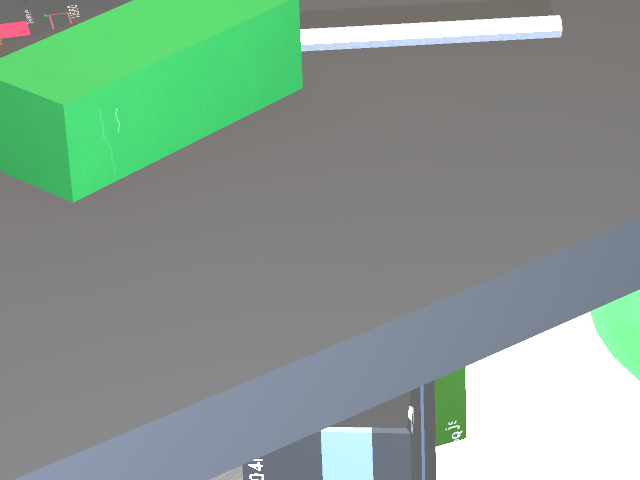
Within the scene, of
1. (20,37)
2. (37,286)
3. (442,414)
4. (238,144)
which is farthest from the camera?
(20,37)

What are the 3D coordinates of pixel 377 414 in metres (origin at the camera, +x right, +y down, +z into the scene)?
(0.012, 0.037, 0.508)

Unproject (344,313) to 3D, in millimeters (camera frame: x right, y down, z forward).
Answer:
(4, 13, 427)

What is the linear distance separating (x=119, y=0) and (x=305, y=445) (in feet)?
1.684

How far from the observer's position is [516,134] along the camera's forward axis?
0.488m

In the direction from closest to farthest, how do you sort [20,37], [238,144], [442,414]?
[238,144], [442,414], [20,37]

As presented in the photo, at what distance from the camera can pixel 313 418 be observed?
42.2cm

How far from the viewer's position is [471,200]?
46.4cm

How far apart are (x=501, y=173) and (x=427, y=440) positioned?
0.116 meters

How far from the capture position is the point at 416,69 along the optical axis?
51.8 centimetres

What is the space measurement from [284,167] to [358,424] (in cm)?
6.2

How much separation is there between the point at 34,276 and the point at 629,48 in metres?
0.154

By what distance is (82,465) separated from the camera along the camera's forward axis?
393 millimetres

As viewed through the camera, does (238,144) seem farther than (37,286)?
Yes

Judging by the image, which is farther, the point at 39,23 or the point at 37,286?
the point at 39,23

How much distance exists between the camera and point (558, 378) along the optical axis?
2.838 feet

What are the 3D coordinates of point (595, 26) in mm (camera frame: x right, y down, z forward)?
(62, -48, 535)

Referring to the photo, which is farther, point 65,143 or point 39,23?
point 39,23

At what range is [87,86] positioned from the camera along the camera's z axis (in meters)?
0.466

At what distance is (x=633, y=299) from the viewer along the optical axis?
88.2 cm

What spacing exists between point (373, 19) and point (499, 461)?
0.308 m

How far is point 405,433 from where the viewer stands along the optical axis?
502 mm
